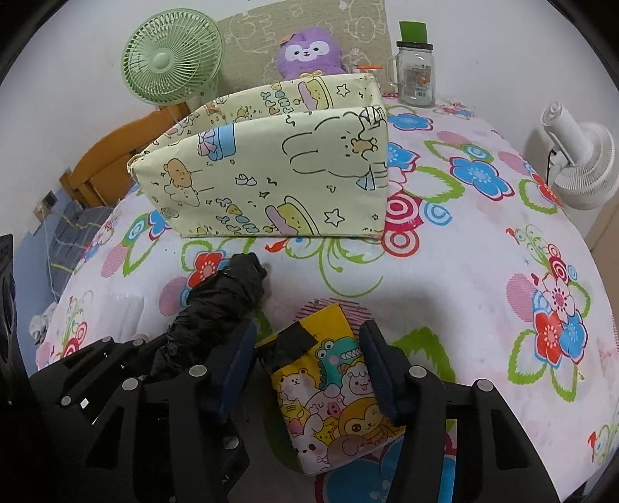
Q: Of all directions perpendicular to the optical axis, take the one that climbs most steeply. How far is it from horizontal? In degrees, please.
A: 42
